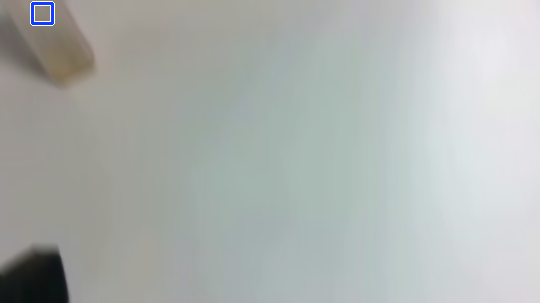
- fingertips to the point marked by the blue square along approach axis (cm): 40.0
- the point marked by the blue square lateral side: left
